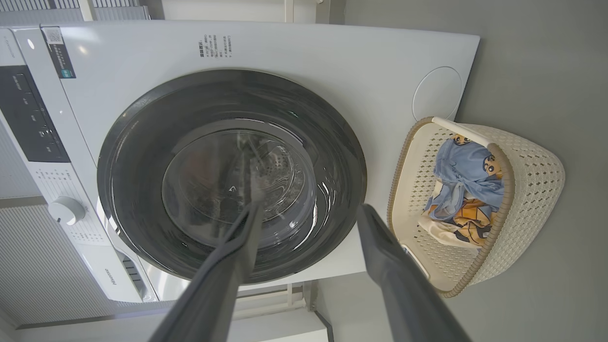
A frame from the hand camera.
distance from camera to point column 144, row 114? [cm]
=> About 32.7cm.
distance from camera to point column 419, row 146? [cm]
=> About 46.4cm.
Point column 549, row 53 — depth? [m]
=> About 0.327m.
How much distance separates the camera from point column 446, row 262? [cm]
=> About 45.8cm.
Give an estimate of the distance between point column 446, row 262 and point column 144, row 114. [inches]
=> About 22.4in.
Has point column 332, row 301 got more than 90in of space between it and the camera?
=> No.
